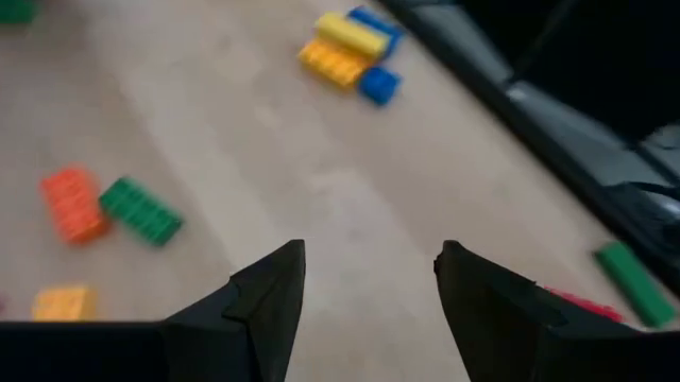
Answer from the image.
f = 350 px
**From the camera's spot, on which side of the orange block seen at (69, 187) should I tell someone to look for the yellow brick seen at (338, 30), right or left?**
right

**Scanning the photo from top to bottom, do you reach the yellow brick seen at (338, 30) after the green block seen at (131, 205)?**
no

**Which way does the orange block seen at (69, 187) slide in the picture if it's pulled away from the blue block seen at (378, 84), left or right?**
left

**Which way do you tap the green block seen at (131, 205), left or right in this view, to close the gap between it and the blue block seen at (378, 84)?**
right

**Is the yellow brick seen at (338, 30)'s pixel column index in the image lower than the green block seen at (131, 205)'s?**
no

**Treating the image as a 2D array with row 0 at the bottom, is the blue block seen at (378, 84) in a higher-numbered row than the green block seen at (131, 205)?**
yes

